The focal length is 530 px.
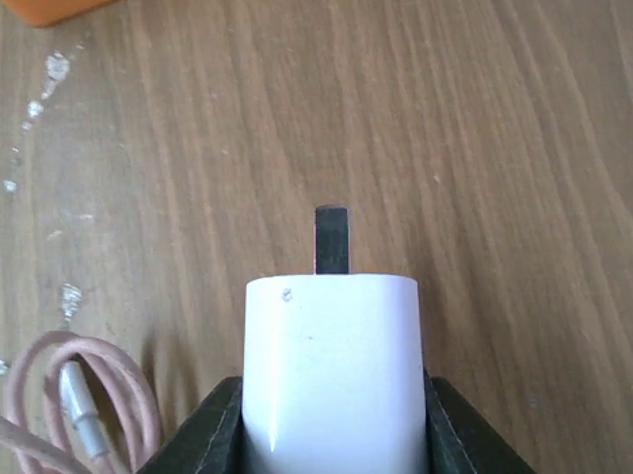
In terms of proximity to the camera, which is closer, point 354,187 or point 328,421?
point 328,421

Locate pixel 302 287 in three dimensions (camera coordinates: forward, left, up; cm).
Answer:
(7.5, 0.2, -0.7)

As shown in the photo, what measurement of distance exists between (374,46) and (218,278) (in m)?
0.073

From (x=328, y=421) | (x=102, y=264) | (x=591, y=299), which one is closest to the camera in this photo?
(x=328, y=421)

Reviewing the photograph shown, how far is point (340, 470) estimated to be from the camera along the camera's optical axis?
70 mm

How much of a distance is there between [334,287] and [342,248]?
14 mm

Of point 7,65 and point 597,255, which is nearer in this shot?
point 597,255

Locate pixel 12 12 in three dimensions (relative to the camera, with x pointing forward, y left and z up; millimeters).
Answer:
(161, 92, 68)

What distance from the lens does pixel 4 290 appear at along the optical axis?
0.145m

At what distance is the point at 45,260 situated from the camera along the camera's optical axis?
0.144 meters

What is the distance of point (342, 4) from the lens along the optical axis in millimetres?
143

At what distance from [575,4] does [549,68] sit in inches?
0.75

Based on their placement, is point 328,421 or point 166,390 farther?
point 166,390

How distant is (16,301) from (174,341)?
0.152 feet

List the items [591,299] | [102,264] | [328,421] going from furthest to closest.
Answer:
[102,264], [591,299], [328,421]

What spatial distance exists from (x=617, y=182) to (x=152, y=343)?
0.395 feet

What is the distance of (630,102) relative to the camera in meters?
0.126

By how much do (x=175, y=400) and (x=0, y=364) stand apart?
4.9 cm

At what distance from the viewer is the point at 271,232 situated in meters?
0.135

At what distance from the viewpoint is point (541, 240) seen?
0.124m

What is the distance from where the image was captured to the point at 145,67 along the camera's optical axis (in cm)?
15.0

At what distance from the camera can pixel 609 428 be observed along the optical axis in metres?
0.115

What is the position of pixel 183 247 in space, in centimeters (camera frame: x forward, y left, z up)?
(13.9, 3.4, -0.3)
